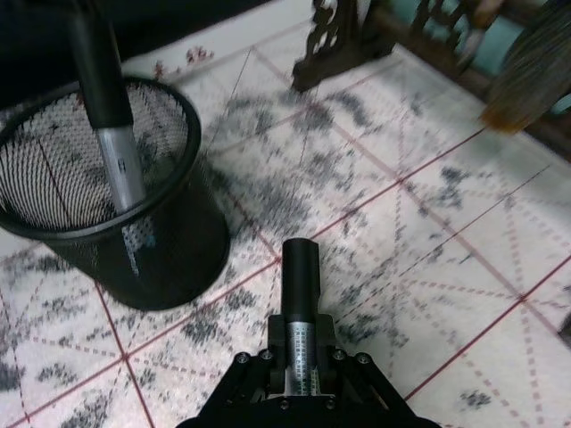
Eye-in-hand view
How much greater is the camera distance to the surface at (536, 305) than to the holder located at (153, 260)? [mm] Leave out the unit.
37
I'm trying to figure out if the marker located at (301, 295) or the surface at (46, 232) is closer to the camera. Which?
surface at (46, 232)
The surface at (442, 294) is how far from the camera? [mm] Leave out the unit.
200
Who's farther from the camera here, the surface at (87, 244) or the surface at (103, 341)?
surface at (103, 341)
